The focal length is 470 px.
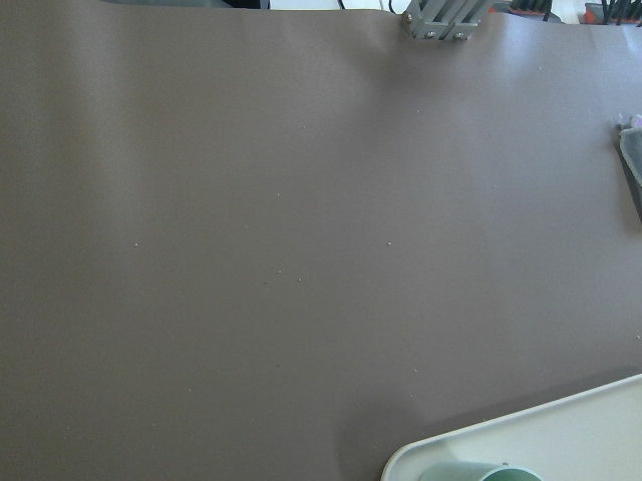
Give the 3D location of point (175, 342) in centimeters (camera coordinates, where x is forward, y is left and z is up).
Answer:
(33.8, 10.6, -7.2)

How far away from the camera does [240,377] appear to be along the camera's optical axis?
1.127 ft

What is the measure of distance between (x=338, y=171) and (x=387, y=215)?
0.190 ft

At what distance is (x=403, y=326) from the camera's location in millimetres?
388

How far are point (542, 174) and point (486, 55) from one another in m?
0.139

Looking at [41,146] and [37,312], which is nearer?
[37,312]

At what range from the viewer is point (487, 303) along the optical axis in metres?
0.415

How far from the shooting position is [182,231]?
1.176ft

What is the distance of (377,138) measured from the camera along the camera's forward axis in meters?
0.427

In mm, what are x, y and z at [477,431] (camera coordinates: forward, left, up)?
(380, -128, -154)

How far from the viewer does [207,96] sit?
392 millimetres

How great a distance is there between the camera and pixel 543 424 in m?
0.398

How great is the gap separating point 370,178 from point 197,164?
5.87 inches

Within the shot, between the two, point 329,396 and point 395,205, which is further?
point 395,205

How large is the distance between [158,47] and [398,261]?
271mm

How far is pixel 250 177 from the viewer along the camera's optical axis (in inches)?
15.14

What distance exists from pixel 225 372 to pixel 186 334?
0.131ft

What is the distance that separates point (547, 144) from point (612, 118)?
0.103 metres

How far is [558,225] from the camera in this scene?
458 millimetres

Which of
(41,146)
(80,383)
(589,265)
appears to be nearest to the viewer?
(80,383)

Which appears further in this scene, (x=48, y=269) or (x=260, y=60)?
(x=260, y=60)

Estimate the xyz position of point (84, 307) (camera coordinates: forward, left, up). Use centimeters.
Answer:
(32.8, 16.6, -4.5)

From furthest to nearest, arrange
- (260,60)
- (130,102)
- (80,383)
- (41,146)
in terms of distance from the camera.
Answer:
(260,60), (130,102), (41,146), (80,383)
